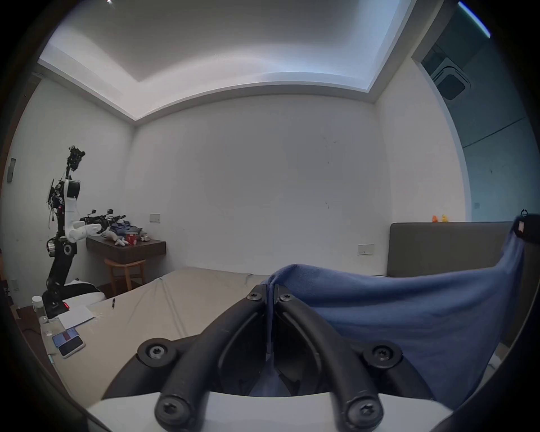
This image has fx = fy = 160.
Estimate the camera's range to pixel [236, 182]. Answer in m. ~1.416 m
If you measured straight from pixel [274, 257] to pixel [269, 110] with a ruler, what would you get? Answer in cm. ~145.1 cm
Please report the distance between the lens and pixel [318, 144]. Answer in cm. ~134.6 cm
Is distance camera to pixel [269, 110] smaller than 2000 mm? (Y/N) Y
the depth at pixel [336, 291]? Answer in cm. ~12.0 cm
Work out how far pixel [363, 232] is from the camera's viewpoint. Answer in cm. ~127.5 cm
